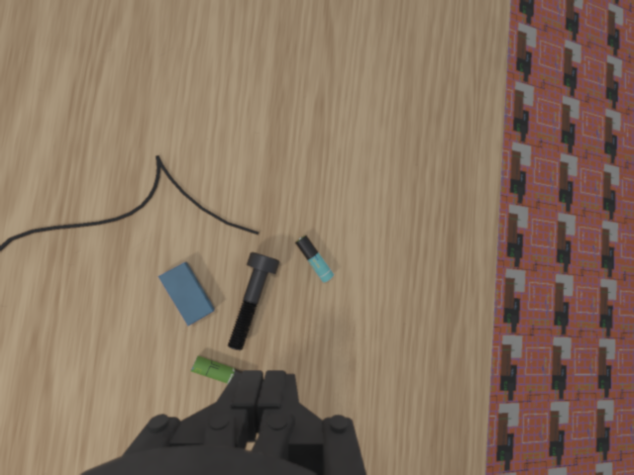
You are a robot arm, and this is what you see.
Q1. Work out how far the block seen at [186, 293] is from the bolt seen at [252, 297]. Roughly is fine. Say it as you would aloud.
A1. seven centimetres

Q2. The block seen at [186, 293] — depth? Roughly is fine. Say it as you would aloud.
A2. thirty-five centimetres

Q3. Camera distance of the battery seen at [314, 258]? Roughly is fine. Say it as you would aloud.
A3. thirty-nine centimetres

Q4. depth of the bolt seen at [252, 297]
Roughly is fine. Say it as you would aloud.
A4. thirty-six centimetres

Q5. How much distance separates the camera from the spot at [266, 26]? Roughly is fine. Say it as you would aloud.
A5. forty-one centimetres

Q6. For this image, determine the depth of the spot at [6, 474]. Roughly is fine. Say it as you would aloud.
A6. thirty-one centimetres

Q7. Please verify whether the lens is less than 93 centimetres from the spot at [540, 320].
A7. no

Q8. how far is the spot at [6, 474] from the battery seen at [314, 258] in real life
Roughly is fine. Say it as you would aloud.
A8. thirty-nine centimetres

